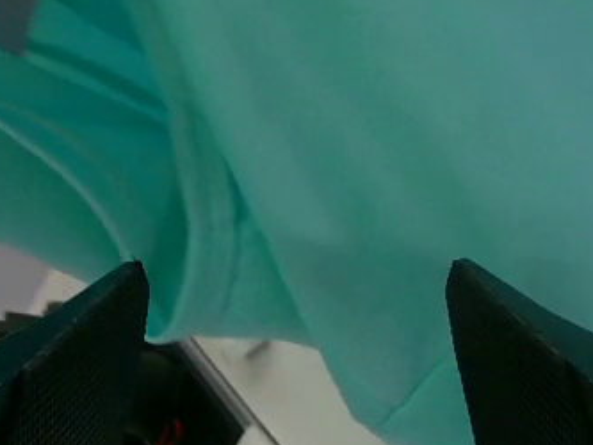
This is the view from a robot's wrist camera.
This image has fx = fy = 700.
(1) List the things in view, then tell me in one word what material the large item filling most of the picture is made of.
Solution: Fabric
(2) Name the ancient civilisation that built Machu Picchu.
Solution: The Inca
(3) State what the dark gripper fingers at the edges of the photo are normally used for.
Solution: Grasping and holding objects
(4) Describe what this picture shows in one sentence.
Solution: A close-up view of folded turquoise fabric, with two dark gripper fingers at the lower edges and a pale surface and dark items partly visible at the lower left.
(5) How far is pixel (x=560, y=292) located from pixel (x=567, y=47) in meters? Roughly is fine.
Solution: 0.06 meters
